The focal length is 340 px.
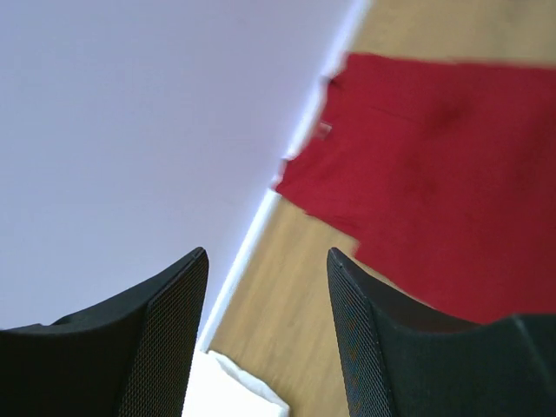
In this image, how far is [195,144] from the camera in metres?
0.492

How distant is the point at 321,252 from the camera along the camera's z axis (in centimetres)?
46.6

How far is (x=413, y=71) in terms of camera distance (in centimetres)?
44.0

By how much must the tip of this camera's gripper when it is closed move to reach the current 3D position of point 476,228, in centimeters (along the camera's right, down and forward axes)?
(19.9, -0.3, 18.1)

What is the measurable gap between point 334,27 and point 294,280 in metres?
0.427

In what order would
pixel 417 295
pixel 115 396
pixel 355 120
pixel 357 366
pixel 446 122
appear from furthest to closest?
pixel 355 120
pixel 446 122
pixel 417 295
pixel 357 366
pixel 115 396

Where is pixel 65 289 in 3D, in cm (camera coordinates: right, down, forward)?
(-28.4, 10.2, 44.6)

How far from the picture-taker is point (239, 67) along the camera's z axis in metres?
0.496

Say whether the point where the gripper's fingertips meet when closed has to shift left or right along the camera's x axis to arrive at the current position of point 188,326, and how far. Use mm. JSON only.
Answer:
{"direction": "left", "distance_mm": 25}

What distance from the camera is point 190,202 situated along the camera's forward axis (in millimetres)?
516

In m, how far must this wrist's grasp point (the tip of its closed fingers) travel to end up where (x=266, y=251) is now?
0.399

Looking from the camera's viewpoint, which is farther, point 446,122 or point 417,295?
point 446,122

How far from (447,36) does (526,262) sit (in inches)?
11.91

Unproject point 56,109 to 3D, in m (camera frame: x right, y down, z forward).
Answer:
(-0.253, -0.116, 0.381)

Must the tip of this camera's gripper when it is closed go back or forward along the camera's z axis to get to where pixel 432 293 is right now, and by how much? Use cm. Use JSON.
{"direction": "forward", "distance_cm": 19.4}

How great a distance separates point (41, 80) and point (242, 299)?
0.392m

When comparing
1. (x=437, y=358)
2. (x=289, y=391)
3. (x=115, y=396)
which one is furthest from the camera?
(x=289, y=391)

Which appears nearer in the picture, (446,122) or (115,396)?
(115,396)

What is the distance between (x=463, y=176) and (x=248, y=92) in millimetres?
325

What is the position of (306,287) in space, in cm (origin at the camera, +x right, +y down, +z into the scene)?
(3.5, 10.2, 46.5)

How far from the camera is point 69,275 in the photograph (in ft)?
1.456

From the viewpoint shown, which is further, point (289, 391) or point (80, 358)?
point (289, 391)

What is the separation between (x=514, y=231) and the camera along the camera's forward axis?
0.307m

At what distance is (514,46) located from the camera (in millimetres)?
367

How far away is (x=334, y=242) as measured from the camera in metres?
0.456

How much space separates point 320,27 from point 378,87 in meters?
0.168

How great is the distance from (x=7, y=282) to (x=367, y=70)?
1.800 feet
